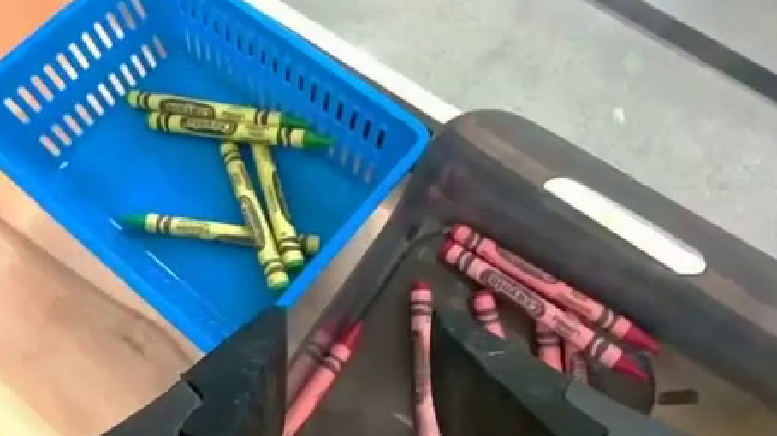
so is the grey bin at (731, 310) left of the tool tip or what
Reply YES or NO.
NO
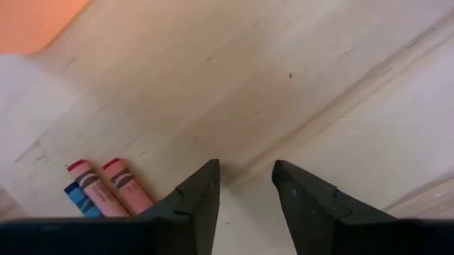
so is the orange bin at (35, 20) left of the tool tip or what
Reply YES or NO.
YES
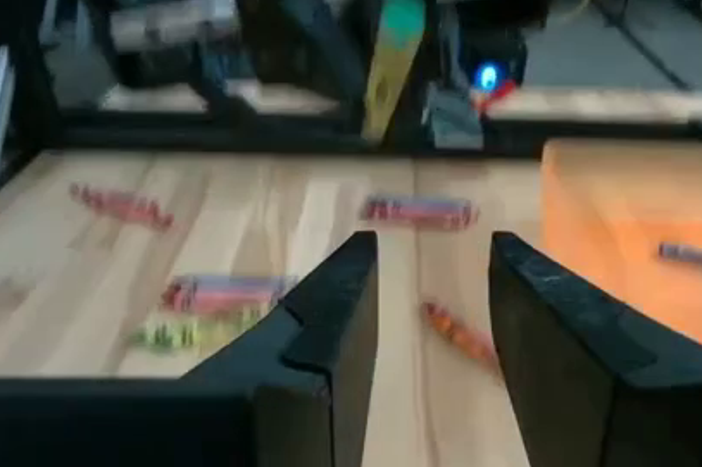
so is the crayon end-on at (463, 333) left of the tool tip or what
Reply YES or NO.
NO
